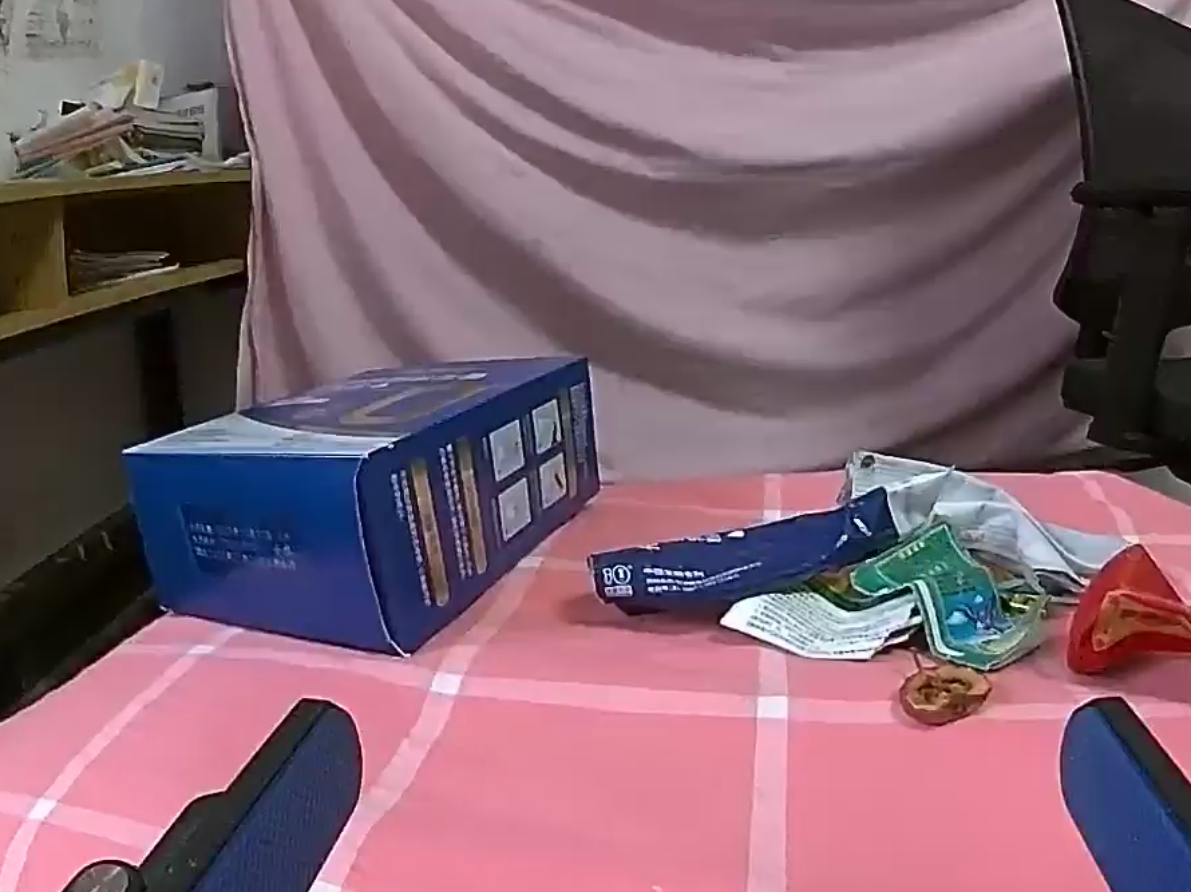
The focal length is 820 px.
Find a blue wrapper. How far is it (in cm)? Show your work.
Pixel: (742, 559)
Opposite edges: (599, 597), (900, 530)
Size in the image = sqrt((900 - 599)^2 + (597 - 530)^2) = 308 px
True size: about 12.0 cm
Depth = focal length * true size / size in the image = 820 * 12.0 / 308 = 31.9 cm
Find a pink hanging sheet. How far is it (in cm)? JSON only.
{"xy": [766, 143], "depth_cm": 105.5}
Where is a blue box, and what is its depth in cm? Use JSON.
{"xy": [380, 491], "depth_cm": 25.3}
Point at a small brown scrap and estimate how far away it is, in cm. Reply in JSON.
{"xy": [945, 690], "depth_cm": 24.3}
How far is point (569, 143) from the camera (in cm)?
105.0
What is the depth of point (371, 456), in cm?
24.7
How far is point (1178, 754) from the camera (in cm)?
21.2
